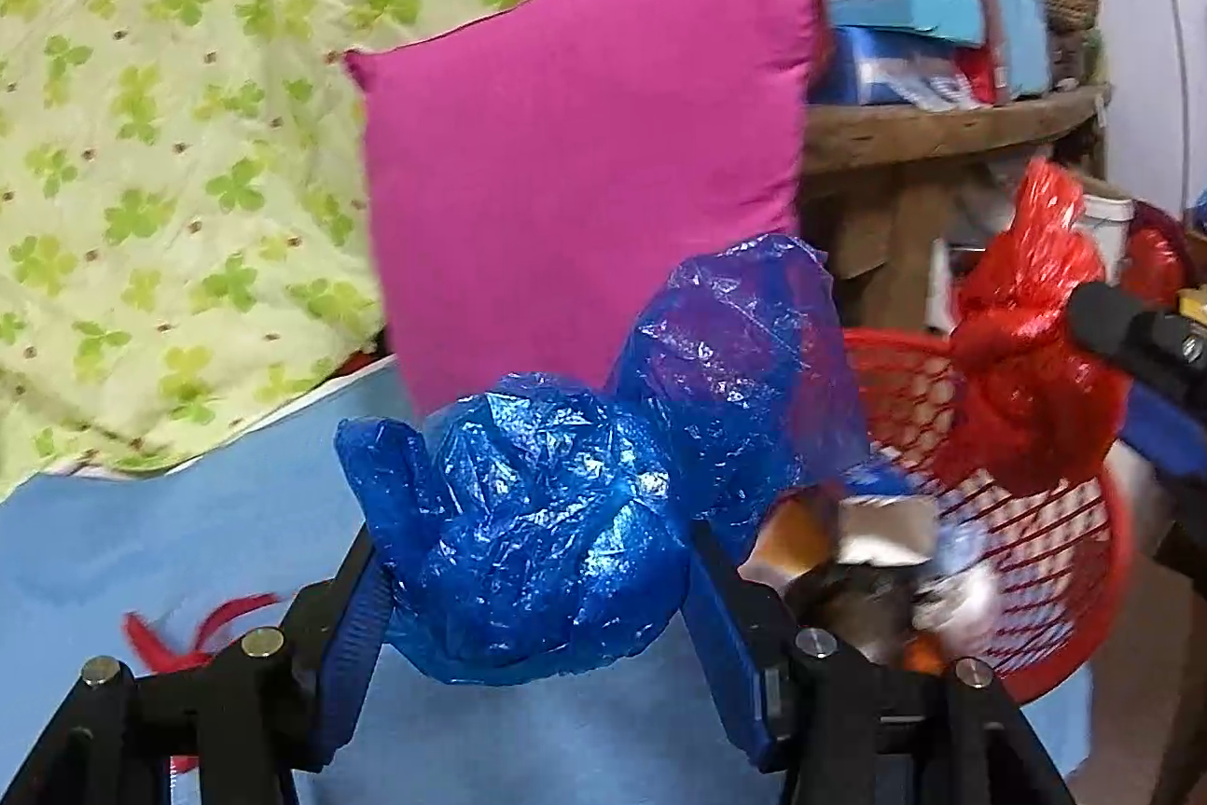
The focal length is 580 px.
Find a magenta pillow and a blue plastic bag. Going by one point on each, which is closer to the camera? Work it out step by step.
Magenta pillow: pixel (564, 146), depth ≈ 32.4 cm
Blue plastic bag: pixel (528, 529), depth ≈ 9.6 cm
Depths: 9.6 < 32.4
Closer: blue plastic bag
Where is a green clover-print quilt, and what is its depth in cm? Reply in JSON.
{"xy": [118, 188], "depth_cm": 74.8}
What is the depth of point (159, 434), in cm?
73.1
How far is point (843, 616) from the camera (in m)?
0.221
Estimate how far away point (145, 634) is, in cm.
36.8
